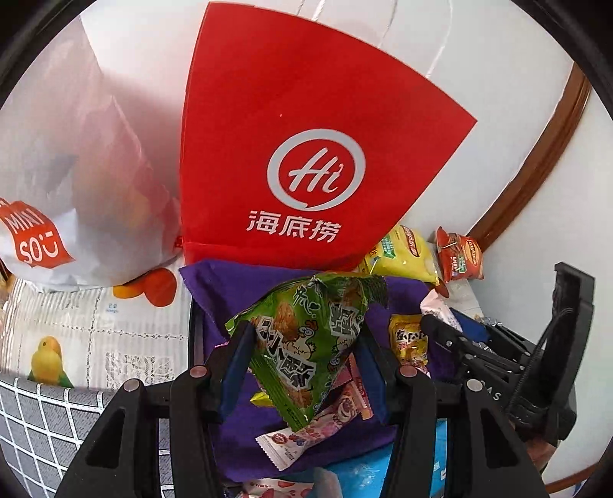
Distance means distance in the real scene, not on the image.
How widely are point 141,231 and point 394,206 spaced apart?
256 mm

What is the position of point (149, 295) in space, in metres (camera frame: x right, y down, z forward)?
(-0.171, 0.033, 0.223)

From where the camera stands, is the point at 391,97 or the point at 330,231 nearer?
the point at 391,97

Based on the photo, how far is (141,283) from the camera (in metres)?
0.227

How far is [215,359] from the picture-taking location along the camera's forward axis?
0.083 meters

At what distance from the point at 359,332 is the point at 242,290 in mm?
177

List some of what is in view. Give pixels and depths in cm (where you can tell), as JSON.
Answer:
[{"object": "red paper bag", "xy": [307, 165], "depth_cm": 17.8}, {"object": "green snack packet", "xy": [307, 337], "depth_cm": 10.1}, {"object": "white plastic bag", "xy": [69, 184]}, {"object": "purple fabric basket", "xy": [226, 291], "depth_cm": 24.7}]

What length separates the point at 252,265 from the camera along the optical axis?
25.3cm

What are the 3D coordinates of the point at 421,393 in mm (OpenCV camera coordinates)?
(39, 42, 62)

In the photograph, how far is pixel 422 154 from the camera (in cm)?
17.3

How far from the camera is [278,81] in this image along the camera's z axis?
0.116m

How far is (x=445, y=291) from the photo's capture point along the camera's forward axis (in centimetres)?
42.0

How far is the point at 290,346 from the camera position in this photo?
0.336 ft

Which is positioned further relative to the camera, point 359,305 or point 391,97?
point 391,97

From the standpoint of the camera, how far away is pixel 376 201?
0.721 feet

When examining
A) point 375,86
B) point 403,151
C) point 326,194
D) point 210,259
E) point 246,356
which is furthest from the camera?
point 210,259

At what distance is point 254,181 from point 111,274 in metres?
0.177

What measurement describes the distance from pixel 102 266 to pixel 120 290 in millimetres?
55
